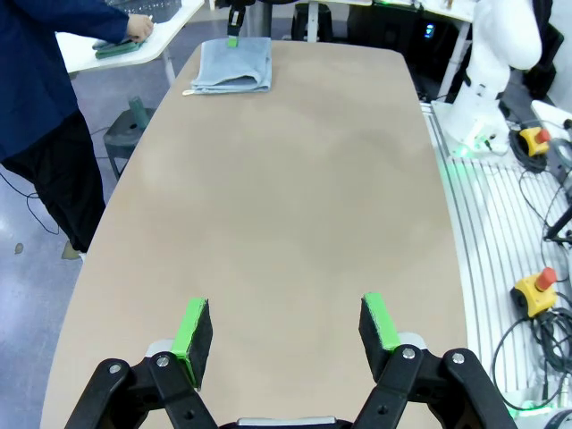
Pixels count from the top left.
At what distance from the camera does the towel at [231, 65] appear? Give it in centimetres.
Roughly 71.5 cm.
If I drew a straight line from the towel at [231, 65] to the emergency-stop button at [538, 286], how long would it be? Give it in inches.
Just about 33.0 in.
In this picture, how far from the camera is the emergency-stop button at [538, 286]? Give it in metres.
Its depth is about 0.494 m.
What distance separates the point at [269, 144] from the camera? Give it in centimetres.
Around 59.7 cm.
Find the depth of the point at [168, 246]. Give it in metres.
The point at [168, 246] sits about 0.481 m away.
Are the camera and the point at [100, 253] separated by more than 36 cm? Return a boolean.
true
